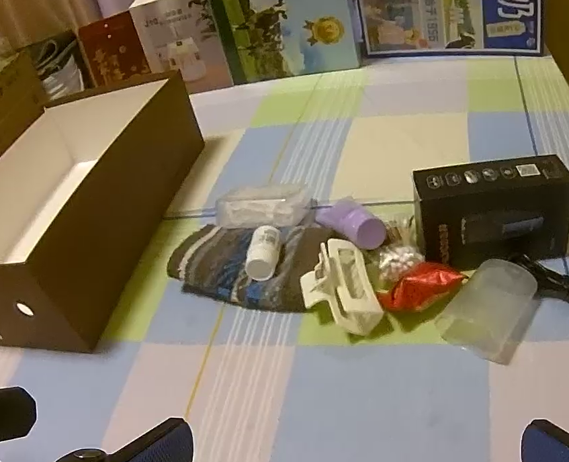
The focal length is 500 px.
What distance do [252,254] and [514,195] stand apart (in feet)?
0.708

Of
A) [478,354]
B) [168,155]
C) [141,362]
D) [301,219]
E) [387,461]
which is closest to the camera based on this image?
[387,461]

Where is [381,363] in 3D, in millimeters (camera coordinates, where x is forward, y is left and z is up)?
(354, -70, -97)

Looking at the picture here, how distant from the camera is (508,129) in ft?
1.784

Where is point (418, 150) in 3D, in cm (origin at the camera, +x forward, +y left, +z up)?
(55.0, -14.9, 9.3)

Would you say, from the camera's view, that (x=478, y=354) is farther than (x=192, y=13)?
No

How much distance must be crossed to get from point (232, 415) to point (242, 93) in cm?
55.3

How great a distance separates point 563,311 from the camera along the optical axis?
343 millimetres

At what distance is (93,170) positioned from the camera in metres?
0.449

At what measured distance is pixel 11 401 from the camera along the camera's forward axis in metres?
0.165

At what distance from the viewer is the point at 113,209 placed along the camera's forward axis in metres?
0.477

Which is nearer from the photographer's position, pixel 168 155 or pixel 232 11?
pixel 168 155

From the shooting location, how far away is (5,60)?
1.373 metres

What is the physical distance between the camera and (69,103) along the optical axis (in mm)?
665

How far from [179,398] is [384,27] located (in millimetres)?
615

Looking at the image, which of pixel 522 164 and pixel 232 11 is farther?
pixel 232 11

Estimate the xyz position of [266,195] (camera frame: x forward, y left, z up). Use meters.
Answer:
(0.505, 0.019, 0.036)

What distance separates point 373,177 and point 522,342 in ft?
0.833

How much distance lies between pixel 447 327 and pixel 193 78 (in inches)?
24.19

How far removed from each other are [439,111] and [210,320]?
0.387 m

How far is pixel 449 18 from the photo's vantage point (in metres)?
0.683

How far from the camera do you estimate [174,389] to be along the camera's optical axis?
38.4cm

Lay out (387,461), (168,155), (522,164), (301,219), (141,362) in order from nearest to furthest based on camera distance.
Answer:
1. (387,461)
2. (522,164)
3. (141,362)
4. (301,219)
5. (168,155)
